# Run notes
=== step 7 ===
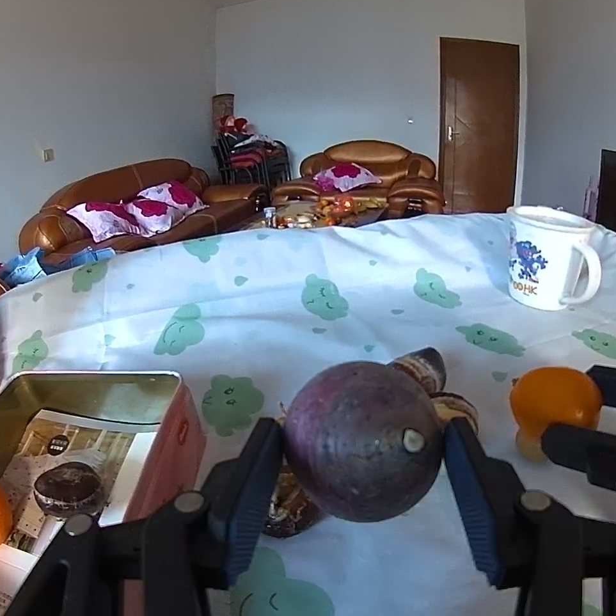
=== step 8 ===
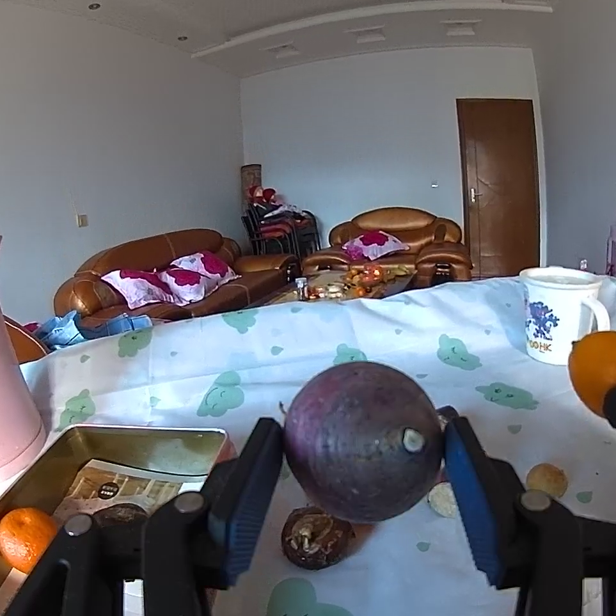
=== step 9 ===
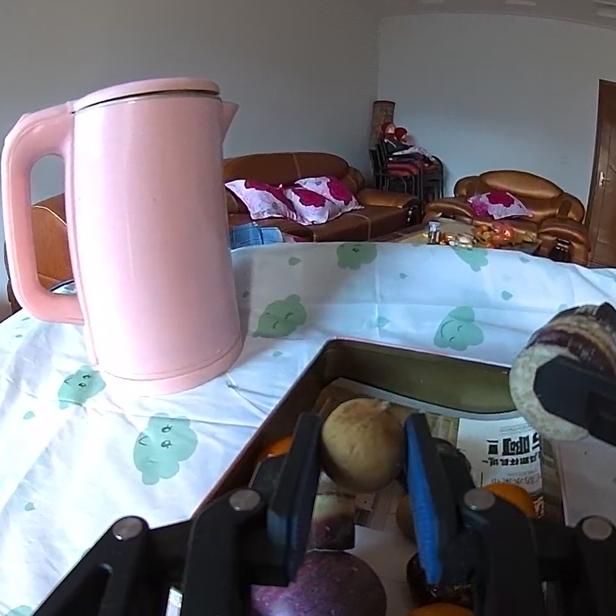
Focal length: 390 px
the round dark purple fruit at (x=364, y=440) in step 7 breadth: 1.8 inches
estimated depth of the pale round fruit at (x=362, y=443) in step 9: 4.0 inches
